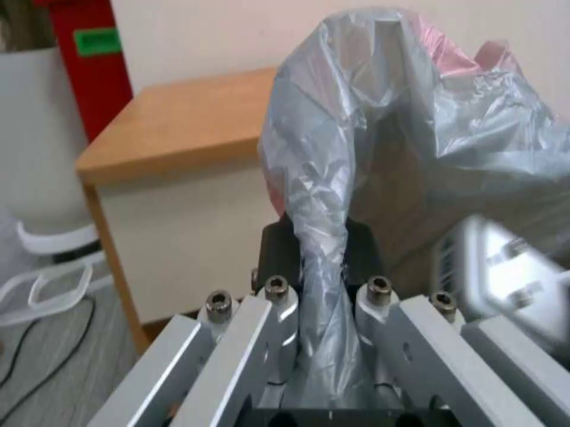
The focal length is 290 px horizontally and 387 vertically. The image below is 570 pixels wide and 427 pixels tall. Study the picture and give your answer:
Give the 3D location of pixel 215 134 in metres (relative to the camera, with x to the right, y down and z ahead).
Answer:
(-0.073, -0.062, 0.305)

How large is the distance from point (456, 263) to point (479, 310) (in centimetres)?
2.0

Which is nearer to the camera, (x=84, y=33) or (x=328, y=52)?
(x=328, y=52)

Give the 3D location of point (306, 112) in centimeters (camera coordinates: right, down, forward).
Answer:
(0.8, -2.9, 11.1)

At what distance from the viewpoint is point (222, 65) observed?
592 mm

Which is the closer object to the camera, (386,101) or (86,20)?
(386,101)

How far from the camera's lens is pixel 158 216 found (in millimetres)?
304

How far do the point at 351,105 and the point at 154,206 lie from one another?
24.9 cm

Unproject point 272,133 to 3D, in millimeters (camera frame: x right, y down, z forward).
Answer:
(-5, -25, 123)

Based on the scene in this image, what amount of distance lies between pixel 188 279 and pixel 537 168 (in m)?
0.321

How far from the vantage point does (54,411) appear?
0.589 metres

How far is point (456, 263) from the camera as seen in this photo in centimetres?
13.1

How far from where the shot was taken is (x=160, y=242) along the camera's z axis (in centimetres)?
31.7

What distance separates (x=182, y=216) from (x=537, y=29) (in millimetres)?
916

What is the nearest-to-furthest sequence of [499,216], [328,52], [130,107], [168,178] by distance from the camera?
[328,52] < [499,216] < [168,178] < [130,107]

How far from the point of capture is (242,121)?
32.7 centimetres

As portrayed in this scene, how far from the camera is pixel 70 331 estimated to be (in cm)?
73.7

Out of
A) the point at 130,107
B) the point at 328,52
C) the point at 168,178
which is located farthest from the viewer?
the point at 130,107

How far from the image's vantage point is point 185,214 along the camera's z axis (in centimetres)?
30.9

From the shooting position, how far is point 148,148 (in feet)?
0.949

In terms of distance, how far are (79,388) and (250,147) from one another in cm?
62.5

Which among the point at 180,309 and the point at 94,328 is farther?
the point at 94,328
